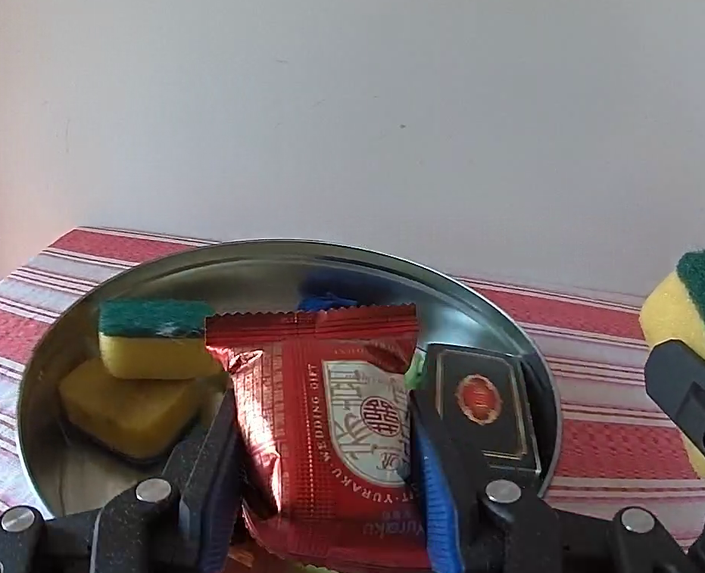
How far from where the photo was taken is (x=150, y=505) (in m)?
0.069

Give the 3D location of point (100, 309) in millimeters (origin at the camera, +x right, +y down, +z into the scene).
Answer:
(-144, 14, 238)

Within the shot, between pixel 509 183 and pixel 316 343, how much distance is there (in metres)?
0.349

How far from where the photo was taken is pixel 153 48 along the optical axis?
1.199ft

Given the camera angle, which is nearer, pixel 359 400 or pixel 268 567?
pixel 359 400

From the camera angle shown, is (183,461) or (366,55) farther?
(366,55)

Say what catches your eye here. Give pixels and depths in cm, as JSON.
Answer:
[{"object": "red snack packet", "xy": [329, 434], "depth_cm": 9.2}, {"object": "dark box", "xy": [482, 411], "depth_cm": 20.5}, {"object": "round metal tin", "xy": [486, 308], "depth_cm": 26.5}]

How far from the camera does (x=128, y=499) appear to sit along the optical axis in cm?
6.9

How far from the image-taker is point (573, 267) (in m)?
0.439

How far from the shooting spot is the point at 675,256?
42.0 centimetres

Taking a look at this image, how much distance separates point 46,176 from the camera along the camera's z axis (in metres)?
0.439

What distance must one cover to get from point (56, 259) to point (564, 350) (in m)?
0.477

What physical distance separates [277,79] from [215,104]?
6.4 cm

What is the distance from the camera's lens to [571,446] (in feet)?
0.857

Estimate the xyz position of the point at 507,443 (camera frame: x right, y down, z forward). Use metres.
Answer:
(0.068, 0.068, 0.187)

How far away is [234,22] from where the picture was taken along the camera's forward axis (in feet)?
1.155

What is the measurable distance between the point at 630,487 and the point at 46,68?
2.058 ft

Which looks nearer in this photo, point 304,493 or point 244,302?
point 304,493
